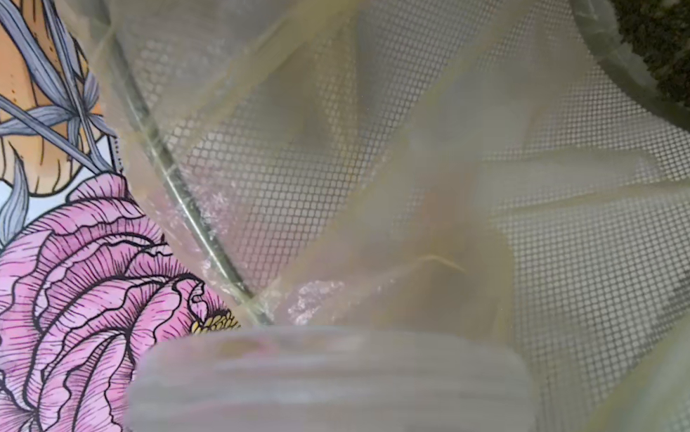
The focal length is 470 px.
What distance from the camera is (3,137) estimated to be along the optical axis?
23.6 cm

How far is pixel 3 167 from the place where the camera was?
0.788 feet

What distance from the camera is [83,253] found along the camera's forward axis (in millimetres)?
283

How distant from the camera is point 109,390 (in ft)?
1.075

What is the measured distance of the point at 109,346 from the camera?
316 mm

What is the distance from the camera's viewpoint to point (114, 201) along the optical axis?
28.5cm

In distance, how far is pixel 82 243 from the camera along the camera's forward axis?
281mm

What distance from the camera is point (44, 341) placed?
0.937 ft

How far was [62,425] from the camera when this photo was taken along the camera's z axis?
0.313m
